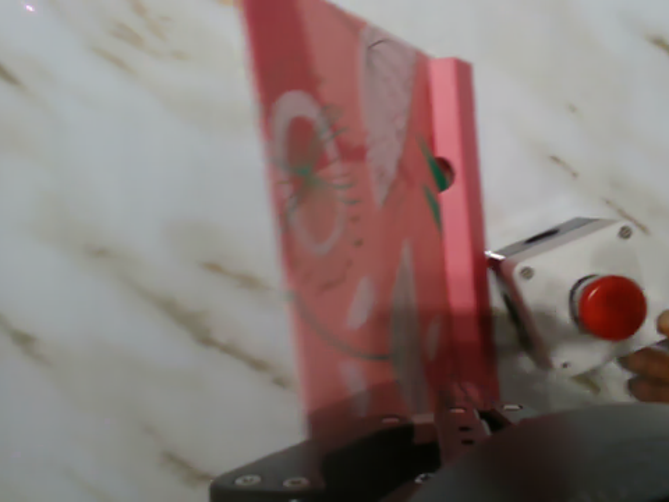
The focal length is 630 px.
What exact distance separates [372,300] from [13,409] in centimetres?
29.3

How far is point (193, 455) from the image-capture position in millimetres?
434

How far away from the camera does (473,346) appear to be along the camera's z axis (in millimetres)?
389

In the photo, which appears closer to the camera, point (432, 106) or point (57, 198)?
point (432, 106)

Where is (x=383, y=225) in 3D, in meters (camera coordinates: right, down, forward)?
(0.023, -0.012, 0.297)

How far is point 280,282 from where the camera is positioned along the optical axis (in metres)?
0.418

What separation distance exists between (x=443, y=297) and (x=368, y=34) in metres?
0.162

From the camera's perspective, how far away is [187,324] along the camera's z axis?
42.4 cm

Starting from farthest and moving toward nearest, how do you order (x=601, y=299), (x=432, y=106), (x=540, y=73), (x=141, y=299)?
1. (x=141, y=299)
2. (x=540, y=73)
3. (x=432, y=106)
4. (x=601, y=299)

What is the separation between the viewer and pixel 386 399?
28.6cm

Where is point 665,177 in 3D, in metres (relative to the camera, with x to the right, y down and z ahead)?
(0.212, -0.047, 0.400)

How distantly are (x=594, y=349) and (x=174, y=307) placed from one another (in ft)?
0.860

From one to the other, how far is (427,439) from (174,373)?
32.4 cm

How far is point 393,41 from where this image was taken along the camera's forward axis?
1.046 ft

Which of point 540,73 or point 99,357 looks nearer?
point 540,73

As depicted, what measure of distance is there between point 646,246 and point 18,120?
41.2 cm

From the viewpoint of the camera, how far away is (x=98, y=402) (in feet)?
1.417

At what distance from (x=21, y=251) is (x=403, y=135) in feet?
0.872

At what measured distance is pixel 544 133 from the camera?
0.400 m

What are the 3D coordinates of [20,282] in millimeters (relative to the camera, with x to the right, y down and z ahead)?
(-207, 21, 424)

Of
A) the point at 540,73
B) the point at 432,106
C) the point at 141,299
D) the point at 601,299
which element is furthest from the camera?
the point at 141,299

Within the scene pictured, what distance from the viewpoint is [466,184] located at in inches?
14.80

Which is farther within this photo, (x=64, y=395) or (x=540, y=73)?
(x=64, y=395)
